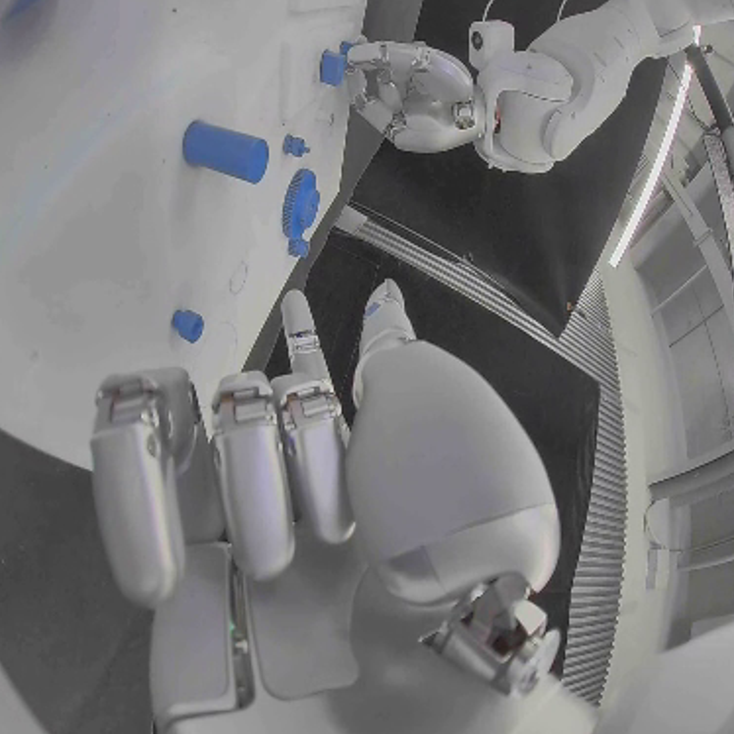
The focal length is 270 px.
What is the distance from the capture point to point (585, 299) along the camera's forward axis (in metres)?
1.447

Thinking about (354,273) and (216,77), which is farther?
(354,273)

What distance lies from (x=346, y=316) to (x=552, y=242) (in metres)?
0.969

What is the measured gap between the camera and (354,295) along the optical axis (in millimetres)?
1052

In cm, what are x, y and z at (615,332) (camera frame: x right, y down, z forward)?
(183.0, -16.9, 142.5)

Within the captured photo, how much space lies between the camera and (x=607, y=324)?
1.437m

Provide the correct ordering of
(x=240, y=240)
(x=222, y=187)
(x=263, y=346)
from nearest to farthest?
1. (x=222, y=187)
2. (x=240, y=240)
3. (x=263, y=346)

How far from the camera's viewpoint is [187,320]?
0.125 meters

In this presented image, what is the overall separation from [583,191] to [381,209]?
0.895 m

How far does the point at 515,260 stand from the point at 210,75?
1.309 m

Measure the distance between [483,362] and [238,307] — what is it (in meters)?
1.069

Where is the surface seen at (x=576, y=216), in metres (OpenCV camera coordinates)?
(0.907, -0.509, 0.853)

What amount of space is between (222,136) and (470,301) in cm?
122.4

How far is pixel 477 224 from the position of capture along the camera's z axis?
1.051 m

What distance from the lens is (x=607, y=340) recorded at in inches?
54.26

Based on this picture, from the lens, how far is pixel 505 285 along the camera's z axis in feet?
3.911

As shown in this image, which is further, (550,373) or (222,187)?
(550,373)

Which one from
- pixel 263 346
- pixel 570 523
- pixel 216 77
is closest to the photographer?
pixel 216 77

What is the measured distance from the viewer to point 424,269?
1177mm

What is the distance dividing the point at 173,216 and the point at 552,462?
137.1cm

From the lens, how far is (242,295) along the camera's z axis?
0.219 meters

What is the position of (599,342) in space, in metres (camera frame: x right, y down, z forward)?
(1.552, -0.104, 1.354)

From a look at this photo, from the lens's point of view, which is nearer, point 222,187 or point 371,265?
point 222,187
